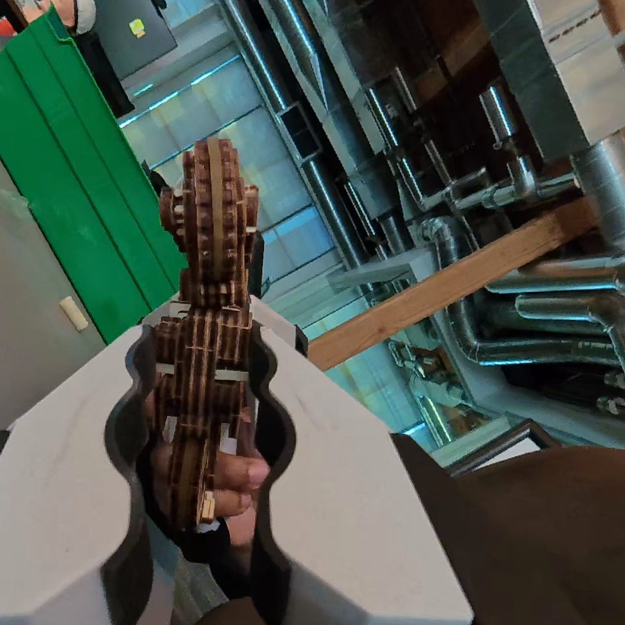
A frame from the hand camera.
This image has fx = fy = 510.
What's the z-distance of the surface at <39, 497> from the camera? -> 7 centimetres
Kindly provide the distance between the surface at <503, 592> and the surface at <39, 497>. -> 7 centimetres
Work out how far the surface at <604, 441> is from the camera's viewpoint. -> 336 centimetres
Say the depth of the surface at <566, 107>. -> 270 centimetres
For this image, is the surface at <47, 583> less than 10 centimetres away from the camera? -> yes
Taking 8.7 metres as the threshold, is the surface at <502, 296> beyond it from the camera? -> no
